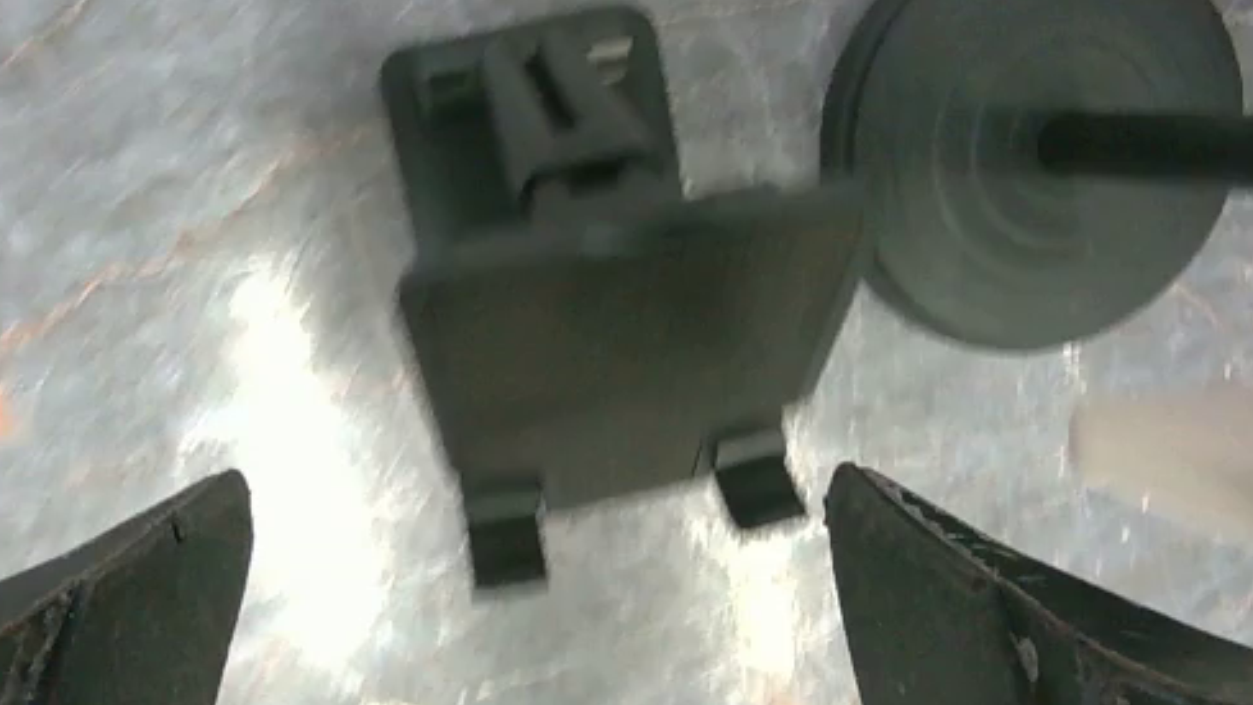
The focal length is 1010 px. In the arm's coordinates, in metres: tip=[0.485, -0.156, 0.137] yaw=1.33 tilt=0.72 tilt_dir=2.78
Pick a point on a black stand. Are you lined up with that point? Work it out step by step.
Black stand: at (618, 337)
Where the gripper would land if lowered vertically: (526, 453)
Offset right in the picture: about 0.012 m
Offset up in the picture: about 0.023 m
Picture right, in the arm's axes = (cos(yaw), sin(yaw)) = (cos(1.33), sin(1.33)) = (0.238, 0.971)
Picture up, in the arm's axes = (-sin(yaw), cos(yaw)) = (-0.971, 0.238)
Move = offset right * picture right + offset up * picture up = 0.012 * (0.238, 0.971) + 0.023 * (-0.971, 0.238) = (-0.019, 0.017) m
Goal = tip + move = (0.485, -0.156) + (-0.019, 0.017) = (0.466, -0.139) m
Distance to move = sqrt((-0.019)^2 + 0.017^2) = 0.025 m
Lined up (within 0.02 m)? 0.025 >= 0.02, so no
